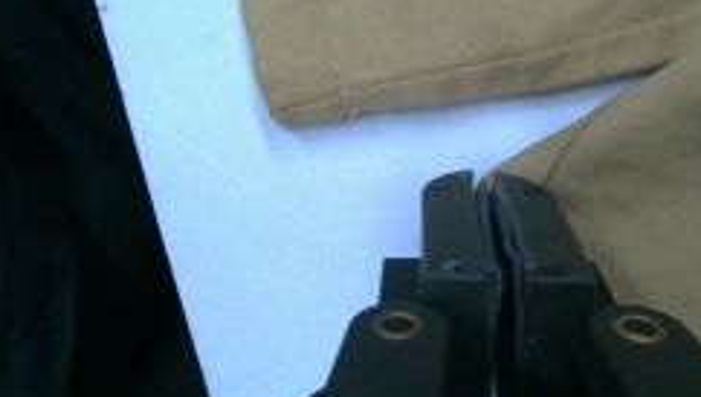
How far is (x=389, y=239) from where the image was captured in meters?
0.12

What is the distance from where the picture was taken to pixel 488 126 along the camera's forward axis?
0.12m

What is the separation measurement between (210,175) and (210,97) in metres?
0.02

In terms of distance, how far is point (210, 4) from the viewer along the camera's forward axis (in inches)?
6.00

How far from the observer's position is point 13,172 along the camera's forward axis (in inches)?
9.17

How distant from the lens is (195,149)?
0.460 ft

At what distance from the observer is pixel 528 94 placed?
0.12m

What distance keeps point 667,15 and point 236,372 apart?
0.11 metres

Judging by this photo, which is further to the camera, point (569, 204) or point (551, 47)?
point (551, 47)

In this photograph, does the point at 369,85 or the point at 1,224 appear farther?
the point at 1,224

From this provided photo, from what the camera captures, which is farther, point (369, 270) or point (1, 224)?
point (1, 224)

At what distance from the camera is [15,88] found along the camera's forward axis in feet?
0.81

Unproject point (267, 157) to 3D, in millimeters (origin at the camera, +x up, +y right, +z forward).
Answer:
(9, -17, 135)

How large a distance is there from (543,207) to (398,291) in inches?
0.93

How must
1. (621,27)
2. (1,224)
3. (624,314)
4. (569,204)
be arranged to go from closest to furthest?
(624,314)
(569,204)
(621,27)
(1,224)

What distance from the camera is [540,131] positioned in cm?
11.9

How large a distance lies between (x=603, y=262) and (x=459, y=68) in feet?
0.17

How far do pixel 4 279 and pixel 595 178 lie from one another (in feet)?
0.63

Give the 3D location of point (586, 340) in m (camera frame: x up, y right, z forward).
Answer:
(-0.015, 0.026, 0.066)

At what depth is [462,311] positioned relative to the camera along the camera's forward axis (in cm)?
7.5

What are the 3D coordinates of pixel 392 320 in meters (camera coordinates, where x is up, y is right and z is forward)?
(-0.014, 0.005, 0.071)

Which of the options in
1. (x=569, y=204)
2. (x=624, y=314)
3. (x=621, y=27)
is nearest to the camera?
(x=624, y=314)
